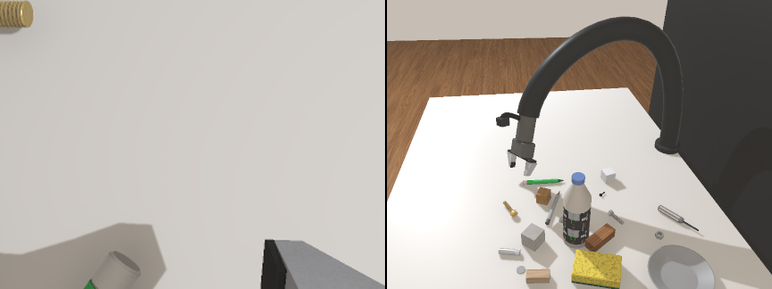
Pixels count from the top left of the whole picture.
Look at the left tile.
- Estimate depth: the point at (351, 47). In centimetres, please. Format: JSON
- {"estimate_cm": 18.7}
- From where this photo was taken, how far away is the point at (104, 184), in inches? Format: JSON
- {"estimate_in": 7.7}
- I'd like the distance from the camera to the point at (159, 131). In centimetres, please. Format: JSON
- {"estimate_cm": 19.4}
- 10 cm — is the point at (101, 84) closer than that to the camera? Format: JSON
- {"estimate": false}
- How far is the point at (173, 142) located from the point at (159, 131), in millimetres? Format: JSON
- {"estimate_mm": 6}
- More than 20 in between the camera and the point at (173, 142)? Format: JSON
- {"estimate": false}
